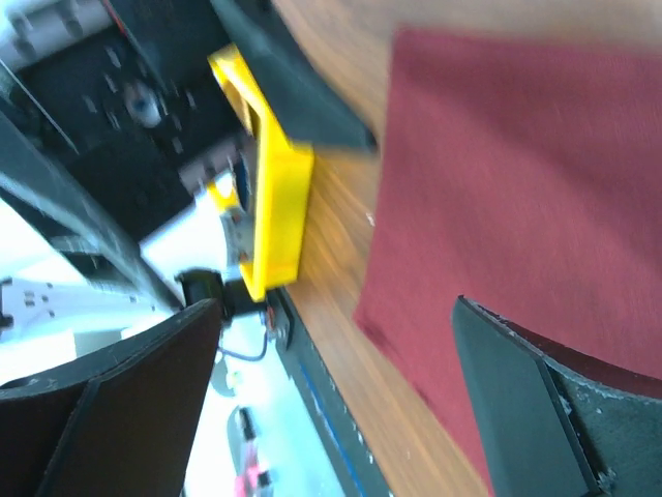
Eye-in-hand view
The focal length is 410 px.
(1) Find the distance between the spot at (420,217) and the camera. No need to be exact.
Solution: 29 cm
(2) is the spot at (433,196) more distant from the lens than the spot at (477,37)
Solution: yes
(3) What's the straight distance from the spot at (420,217) over to the spot at (289,129)? No need to be exact.
Solution: 13 cm
